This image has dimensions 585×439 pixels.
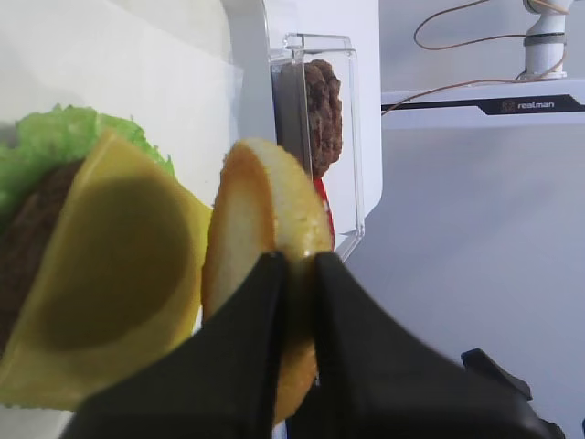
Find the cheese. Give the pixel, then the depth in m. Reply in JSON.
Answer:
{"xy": [111, 275], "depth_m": 0.154}

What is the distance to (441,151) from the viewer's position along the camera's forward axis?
1.725m

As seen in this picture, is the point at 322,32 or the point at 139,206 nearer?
the point at 139,206

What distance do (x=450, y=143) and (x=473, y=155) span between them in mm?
95

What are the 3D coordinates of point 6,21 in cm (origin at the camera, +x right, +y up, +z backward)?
(-10.6, 6.6, -16.7)

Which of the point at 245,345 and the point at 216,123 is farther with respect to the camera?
the point at 216,123

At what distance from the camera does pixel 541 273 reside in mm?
1657

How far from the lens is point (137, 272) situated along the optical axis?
166 millimetres

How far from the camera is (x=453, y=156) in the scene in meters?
1.709

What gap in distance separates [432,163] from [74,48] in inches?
66.15

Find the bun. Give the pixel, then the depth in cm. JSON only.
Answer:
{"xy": [266, 206], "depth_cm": 12.6}

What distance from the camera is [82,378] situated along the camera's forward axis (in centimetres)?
14.6

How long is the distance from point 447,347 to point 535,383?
338mm

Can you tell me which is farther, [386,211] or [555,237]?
[386,211]

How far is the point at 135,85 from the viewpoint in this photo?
0.228 meters

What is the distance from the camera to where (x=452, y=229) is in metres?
1.769

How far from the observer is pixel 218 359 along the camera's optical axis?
0.068 meters

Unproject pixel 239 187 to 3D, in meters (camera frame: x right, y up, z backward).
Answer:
(-0.019, 0.004, -0.154)

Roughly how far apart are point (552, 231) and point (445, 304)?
493 mm
